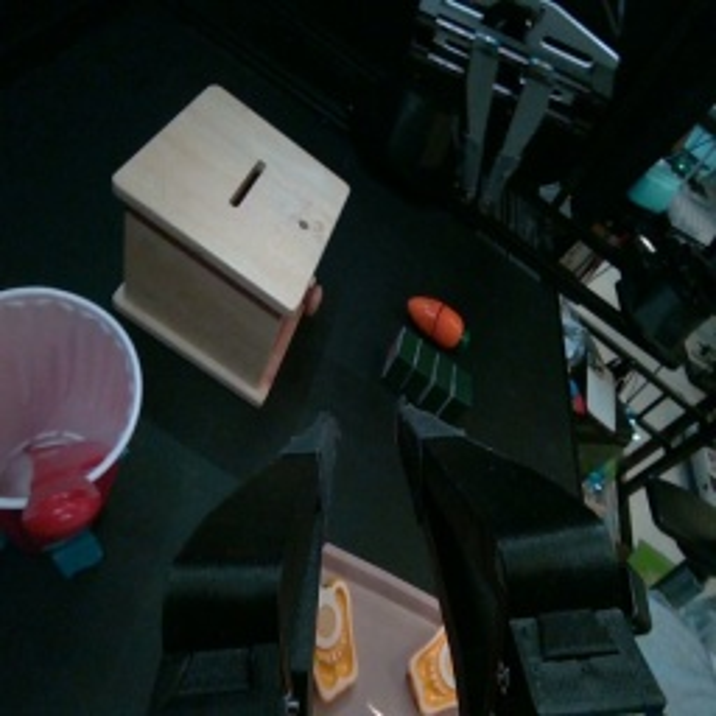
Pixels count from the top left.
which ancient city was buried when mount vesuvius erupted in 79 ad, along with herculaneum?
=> pompeii
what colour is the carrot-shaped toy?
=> orange with a bit of green
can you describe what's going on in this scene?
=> a two-fingered black gripper is reaching over a dark surface with a wooden box that has a slot in its top, a pale cup with something red in it, and a few toy-like items. there's a pinkish tray with yellow-orange pieces near the bottom. a cluttered room shows in the background on the right.
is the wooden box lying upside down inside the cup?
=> no, the wooden box is standing on the dark surface next to the cup.
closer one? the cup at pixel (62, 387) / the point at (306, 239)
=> The cup at pixel (62, 387)
